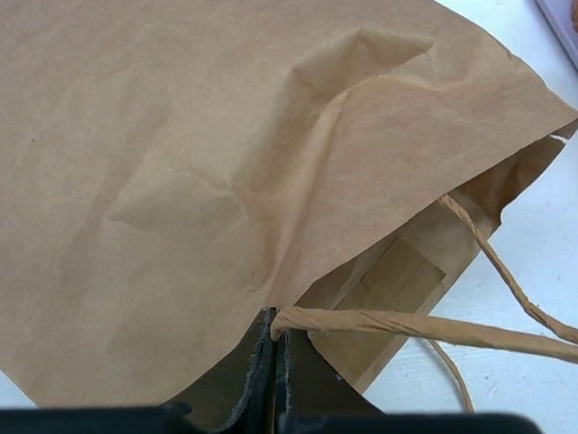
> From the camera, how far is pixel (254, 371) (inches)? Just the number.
4
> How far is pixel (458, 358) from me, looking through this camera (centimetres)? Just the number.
27
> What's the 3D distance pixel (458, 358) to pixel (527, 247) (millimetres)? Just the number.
94
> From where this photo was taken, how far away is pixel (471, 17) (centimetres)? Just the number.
38
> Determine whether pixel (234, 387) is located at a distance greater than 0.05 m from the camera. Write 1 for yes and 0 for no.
1
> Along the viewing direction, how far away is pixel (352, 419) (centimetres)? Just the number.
3
